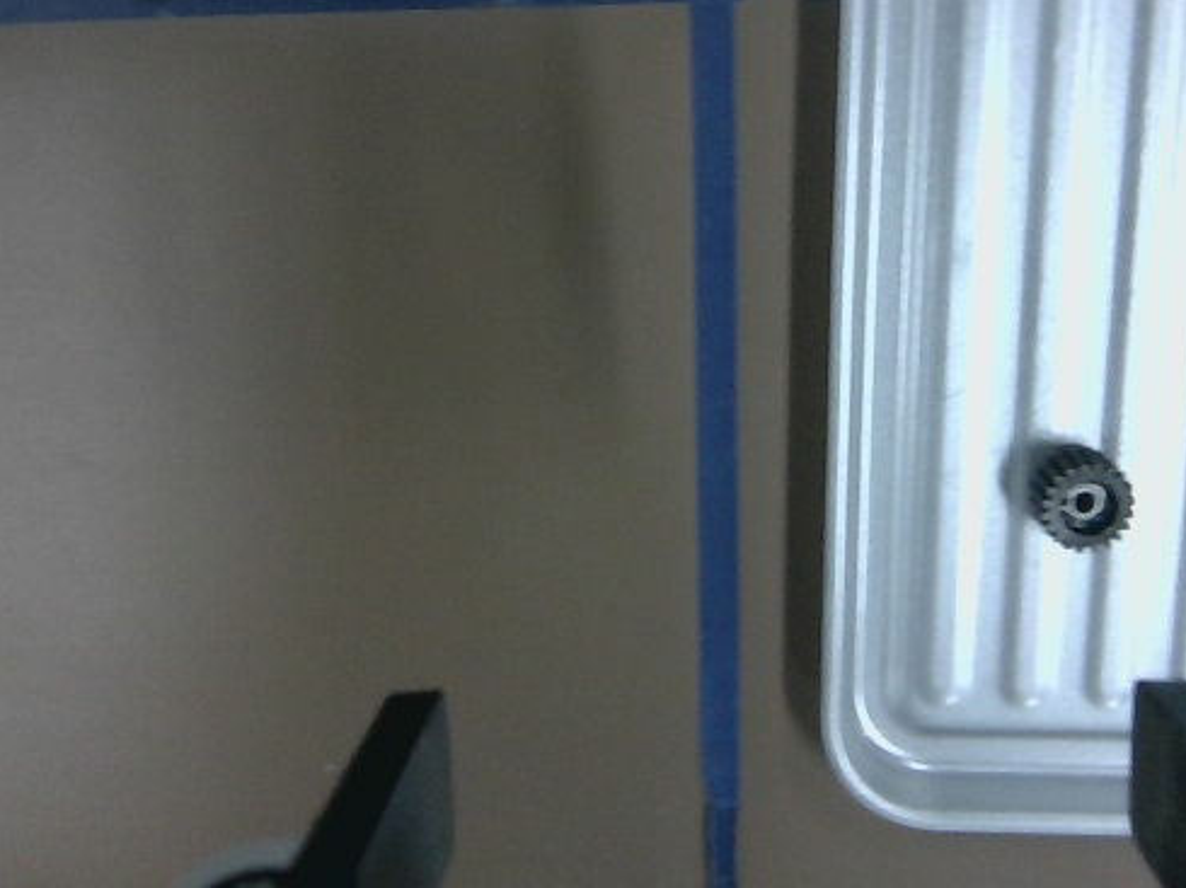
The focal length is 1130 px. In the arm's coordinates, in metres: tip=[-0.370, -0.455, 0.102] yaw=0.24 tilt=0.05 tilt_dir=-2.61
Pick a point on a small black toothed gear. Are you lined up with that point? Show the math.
Small black toothed gear: at (1085, 499)
Going straight down, the gripper lands at: (774, 495)
Offset right in the image ≈ 0.070 m
Offset up in the image ≈ 0.000 m
Image right, in the arm's axes = (cos(yaw), sin(yaw)) = (cos(0.24), sin(0.24)) = (0.971, 0.238)
Image up, in the arm's axes = (-sin(yaw), cos(yaw)) = (-0.238, 0.971)
Move = offset right * image right + offset up * image up = 0.070 * (0.971, 0.238) + 0.000 * (-0.238, 0.971) = (0.068, 0.017) m
New position = tip + move = (-0.370, -0.455) + (0.068, 0.017) = (-0.302, -0.438) m
Distance to move = sqrt(0.068^2 + 0.017^2) = 0.070 m
Lined up (within 0.02 m)? 0.070 >= 0.02, so no
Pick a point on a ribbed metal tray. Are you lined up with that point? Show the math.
Ribbed metal tray: at (1155, 221)
Going straight down, the gripper lands at: (774, 495)
Offset right in the image ≈ 0.084 m
Offset up in the image ≈ 0.063 m
Image right, in the arm's axes = (cos(yaw), sin(yaw)) = (cos(0.24), sin(0.24)) = (0.971, 0.238)
Image up, in the arm's axes = (-sin(yaw), cos(yaw)) = (-0.238, 0.971)
Move = offset right * image right + offset up * image up = 0.084 * (0.971, 0.238) + 0.063 * (-0.238, 0.971) = (0.067, 0.081) m
New position = tip + move = (-0.370, -0.455) + (0.067, 0.081) = (-0.303, -0.374) m
Distance to move = sqrt(0.067^2 + 0.081^2) = 0.105 m
Lined up (within 0.02 m)? 0.105 >= 0.02, so no
